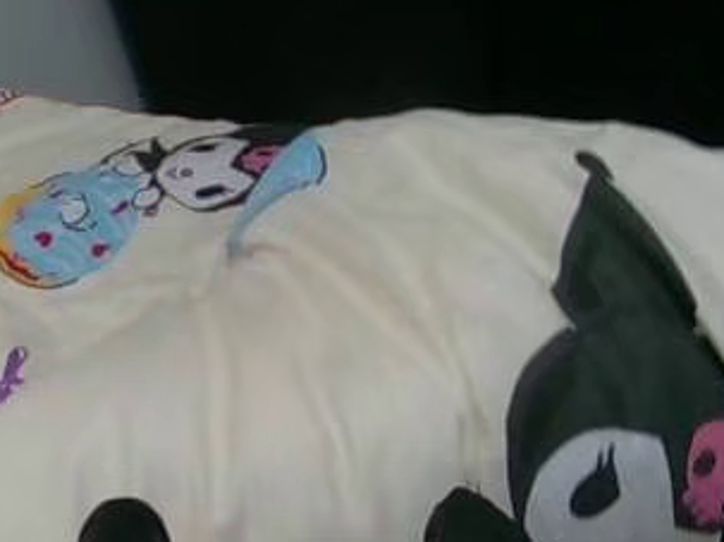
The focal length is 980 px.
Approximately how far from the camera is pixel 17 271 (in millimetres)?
598

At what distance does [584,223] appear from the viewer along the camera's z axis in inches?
15.99

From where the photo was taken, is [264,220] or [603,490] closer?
[603,490]

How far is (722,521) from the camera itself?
0.373 m

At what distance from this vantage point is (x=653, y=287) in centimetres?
38.6

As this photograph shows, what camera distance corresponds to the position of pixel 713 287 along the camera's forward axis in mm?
385

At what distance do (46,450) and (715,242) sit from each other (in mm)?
264

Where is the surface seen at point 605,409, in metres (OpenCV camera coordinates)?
(0.085, 0.049, 0.356)

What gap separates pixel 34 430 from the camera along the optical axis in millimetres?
341

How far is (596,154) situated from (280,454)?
194 millimetres

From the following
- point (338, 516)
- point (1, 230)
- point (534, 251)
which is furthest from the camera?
point (1, 230)

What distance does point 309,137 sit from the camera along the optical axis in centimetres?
52.3

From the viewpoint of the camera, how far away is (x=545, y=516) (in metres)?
0.350

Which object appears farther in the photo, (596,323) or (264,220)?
(264,220)

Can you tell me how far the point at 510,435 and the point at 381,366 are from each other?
0.051 metres

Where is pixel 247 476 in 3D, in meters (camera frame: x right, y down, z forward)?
(-0.040, 0.071, 0.333)

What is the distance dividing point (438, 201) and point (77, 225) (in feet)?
0.964

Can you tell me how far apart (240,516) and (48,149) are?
46.7cm

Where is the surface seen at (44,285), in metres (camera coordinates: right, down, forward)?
(-0.195, 0.008, 0.584)

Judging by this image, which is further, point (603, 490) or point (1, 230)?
point (1, 230)

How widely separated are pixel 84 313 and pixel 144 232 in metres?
0.077

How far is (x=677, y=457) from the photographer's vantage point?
14.11 inches

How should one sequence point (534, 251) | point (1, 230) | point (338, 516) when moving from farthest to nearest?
point (1, 230) → point (534, 251) → point (338, 516)
